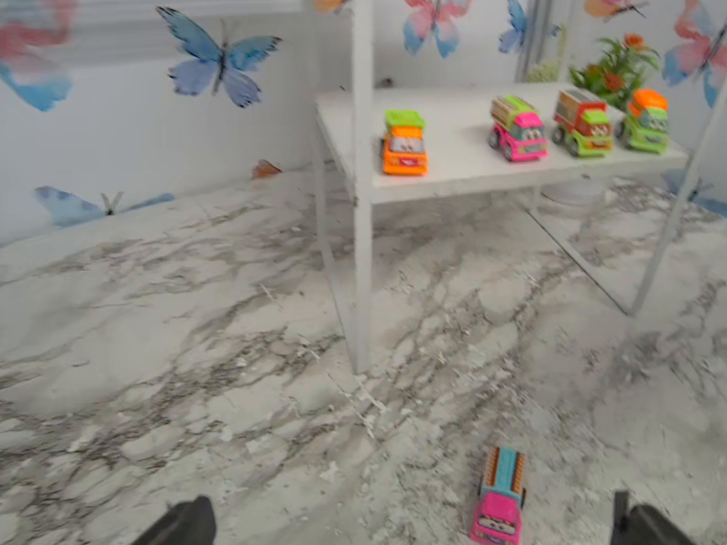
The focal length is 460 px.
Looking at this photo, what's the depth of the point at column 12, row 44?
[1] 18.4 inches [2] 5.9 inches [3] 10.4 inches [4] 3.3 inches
1
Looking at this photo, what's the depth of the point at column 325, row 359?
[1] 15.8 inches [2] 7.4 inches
1
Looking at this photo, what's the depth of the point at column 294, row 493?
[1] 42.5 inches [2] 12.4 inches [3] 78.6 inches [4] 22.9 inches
2
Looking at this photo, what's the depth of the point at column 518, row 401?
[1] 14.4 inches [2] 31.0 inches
1
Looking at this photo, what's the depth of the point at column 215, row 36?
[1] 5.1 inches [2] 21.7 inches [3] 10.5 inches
2
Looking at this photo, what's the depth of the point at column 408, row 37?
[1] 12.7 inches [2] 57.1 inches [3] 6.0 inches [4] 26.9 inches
4
